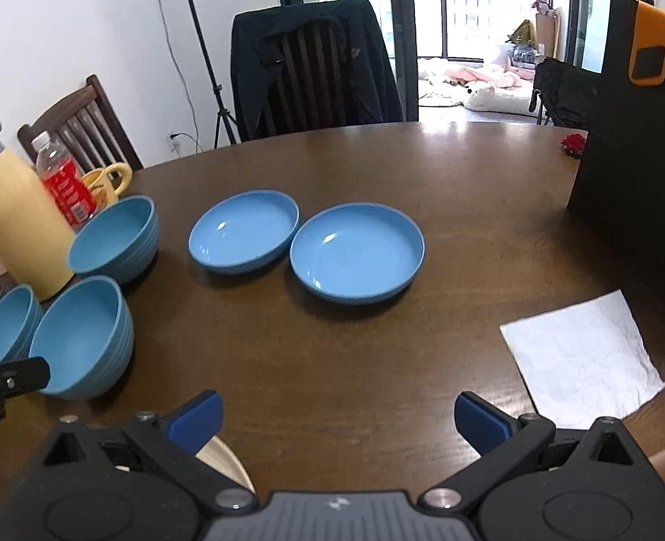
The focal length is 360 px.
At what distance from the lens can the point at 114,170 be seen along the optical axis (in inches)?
23.46

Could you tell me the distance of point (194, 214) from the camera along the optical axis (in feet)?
1.715

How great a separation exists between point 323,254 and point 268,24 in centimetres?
100.4

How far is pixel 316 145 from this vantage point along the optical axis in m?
0.615

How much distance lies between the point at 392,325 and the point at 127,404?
0.292 meters

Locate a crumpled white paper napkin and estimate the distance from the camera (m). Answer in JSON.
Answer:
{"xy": [583, 352], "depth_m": 0.283}

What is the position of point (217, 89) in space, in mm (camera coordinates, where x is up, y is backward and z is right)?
(890, -1514, -554)

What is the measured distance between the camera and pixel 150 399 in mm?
317

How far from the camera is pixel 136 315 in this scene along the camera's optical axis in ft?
1.310

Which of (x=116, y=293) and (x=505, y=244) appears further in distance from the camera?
(x=505, y=244)

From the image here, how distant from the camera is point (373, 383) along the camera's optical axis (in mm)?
302

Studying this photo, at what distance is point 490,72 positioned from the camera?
2713 mm

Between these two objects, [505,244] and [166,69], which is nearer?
[505,244]

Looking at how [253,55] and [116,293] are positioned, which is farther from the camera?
[253,55]

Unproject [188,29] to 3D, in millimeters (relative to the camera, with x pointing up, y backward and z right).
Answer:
(1145, -1285, -666)

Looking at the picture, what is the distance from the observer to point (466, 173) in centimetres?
50.5

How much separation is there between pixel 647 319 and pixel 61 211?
85.7 cm

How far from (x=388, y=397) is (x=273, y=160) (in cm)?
45.6
